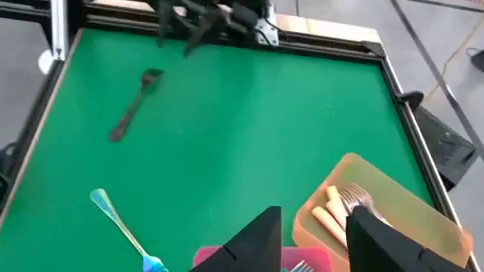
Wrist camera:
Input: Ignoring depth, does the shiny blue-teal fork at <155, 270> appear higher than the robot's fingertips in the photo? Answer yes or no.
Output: no
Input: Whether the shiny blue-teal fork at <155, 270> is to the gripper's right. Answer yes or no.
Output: no
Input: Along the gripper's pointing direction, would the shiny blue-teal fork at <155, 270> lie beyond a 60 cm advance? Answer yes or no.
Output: no
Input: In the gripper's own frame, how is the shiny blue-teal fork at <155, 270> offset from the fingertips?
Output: left: 19.1 cm, then down: 24.3 cm, then forward: 27.9 cm
